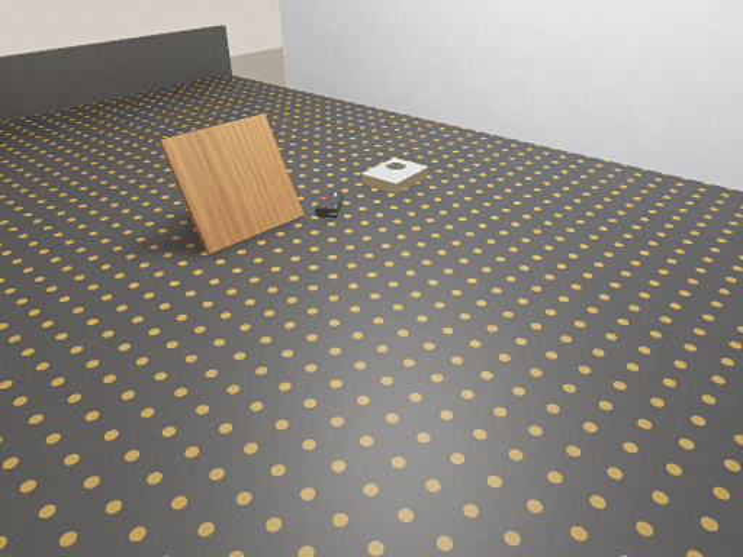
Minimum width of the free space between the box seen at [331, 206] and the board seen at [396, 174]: 7.0 cm
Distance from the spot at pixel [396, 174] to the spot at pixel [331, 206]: 14.3 cm
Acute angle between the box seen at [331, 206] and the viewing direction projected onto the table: 8 deg
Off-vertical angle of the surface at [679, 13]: 0 deg
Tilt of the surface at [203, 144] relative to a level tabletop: 62 deg
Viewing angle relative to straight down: 58 deg
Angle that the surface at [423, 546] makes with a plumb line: 90 deg
